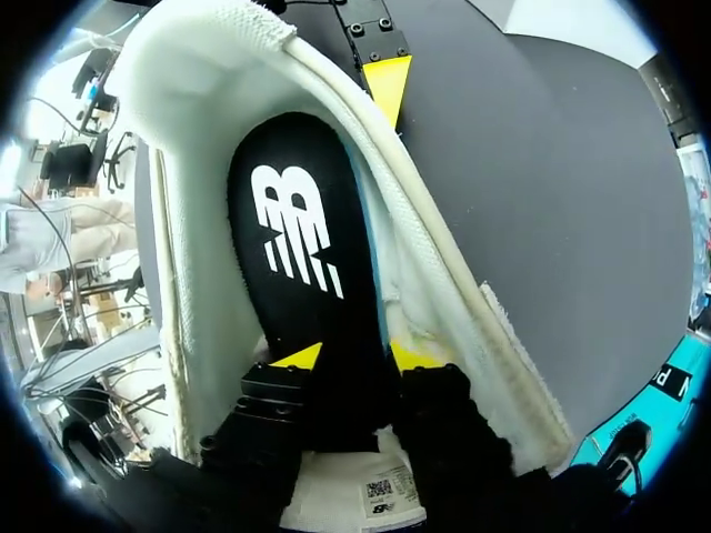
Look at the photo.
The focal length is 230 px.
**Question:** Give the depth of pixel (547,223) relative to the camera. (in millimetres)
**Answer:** 100 mm or so.

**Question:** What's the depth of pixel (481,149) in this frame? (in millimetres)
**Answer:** Around 105 mm.

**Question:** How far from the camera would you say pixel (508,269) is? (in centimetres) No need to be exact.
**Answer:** 11 cm, roughly.

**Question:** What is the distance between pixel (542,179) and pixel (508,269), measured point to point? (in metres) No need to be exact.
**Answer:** Around 0.06 m.

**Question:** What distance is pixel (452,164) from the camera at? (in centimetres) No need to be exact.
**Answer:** 11 cm from the camera.

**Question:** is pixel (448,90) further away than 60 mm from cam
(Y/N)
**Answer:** Y.

